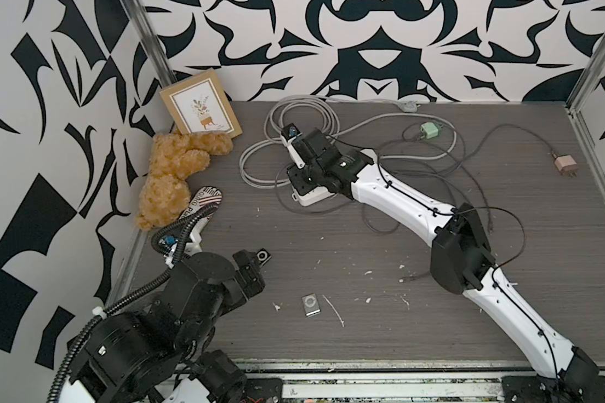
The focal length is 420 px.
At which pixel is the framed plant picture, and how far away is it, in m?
(198, 105), 1.067 m
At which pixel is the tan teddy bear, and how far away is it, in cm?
(165, 191), 93.6 cm
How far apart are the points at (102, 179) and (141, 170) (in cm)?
12.8
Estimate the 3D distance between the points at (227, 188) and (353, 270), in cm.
38.0
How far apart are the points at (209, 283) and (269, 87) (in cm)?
82.1
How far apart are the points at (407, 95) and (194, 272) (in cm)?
90.6
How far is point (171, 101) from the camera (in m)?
1.02
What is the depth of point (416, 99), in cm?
122.7
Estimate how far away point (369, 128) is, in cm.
118.1
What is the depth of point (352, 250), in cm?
94.1
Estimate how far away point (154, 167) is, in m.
0.98
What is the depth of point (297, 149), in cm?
79.1
